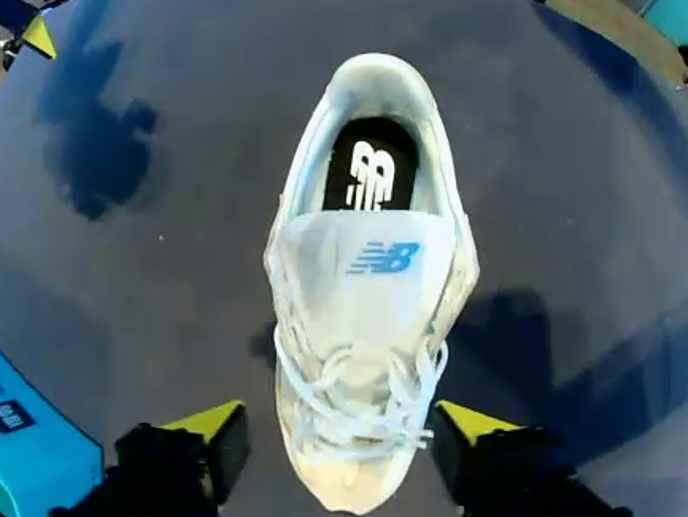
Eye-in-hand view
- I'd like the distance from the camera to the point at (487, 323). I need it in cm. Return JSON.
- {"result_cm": 23.8}
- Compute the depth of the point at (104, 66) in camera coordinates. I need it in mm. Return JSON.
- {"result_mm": 307}
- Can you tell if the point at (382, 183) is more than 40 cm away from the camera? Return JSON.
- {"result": false}
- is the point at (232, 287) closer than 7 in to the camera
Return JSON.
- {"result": false}
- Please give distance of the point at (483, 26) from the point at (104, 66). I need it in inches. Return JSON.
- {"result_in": 18.2}
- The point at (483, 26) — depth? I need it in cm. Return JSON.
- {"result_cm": 26.6}
